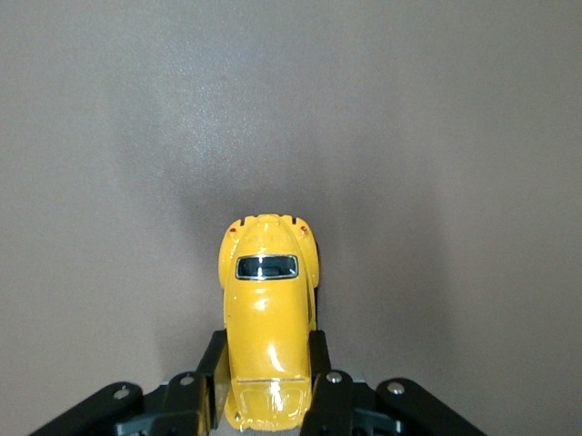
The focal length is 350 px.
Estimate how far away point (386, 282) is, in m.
0.19
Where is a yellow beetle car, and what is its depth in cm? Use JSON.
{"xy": [267, 258], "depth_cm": 14.7}
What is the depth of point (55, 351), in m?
0.18
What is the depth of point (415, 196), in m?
0.19
